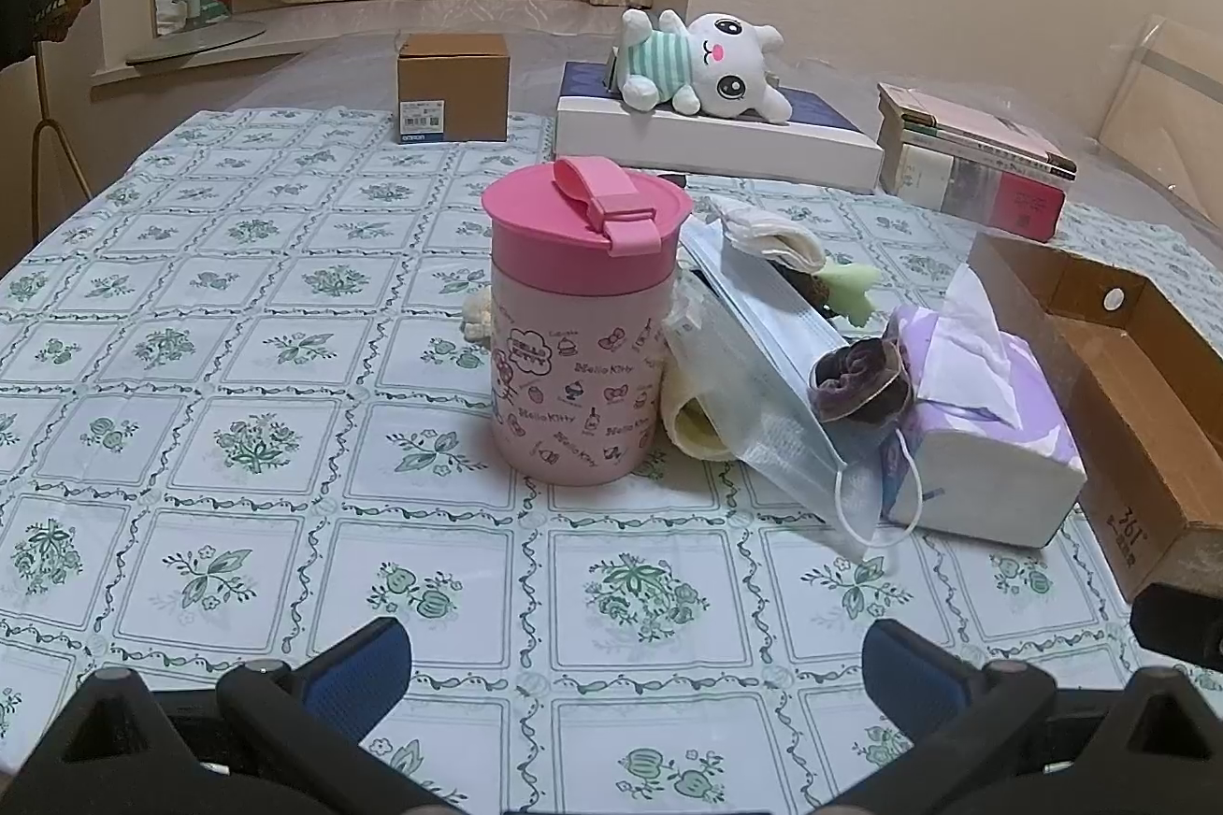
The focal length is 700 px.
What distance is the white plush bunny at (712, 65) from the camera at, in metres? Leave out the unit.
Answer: 0.633
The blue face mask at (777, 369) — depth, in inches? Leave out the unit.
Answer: 13.2
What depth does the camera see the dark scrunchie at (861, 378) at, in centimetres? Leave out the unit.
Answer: 31.7
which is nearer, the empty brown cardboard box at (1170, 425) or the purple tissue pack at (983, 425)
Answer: purple tissue pack
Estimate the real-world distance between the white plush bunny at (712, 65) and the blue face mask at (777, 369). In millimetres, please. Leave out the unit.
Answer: 463
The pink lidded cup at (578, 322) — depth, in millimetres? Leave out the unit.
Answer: 286
